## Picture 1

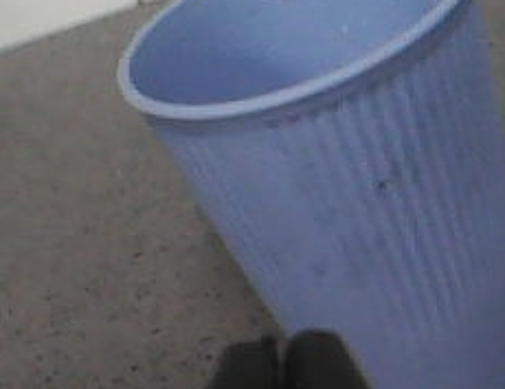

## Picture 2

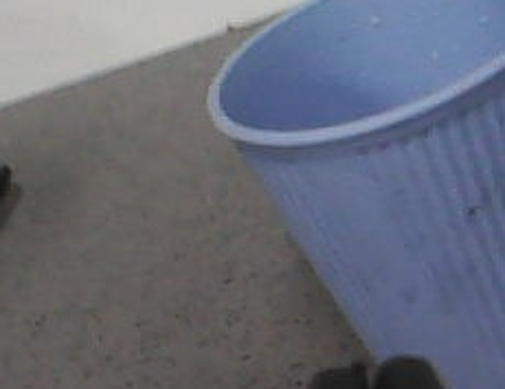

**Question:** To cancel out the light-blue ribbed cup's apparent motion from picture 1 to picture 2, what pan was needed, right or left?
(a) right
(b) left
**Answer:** (a) right

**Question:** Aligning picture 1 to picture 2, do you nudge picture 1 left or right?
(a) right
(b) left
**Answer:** (a) right

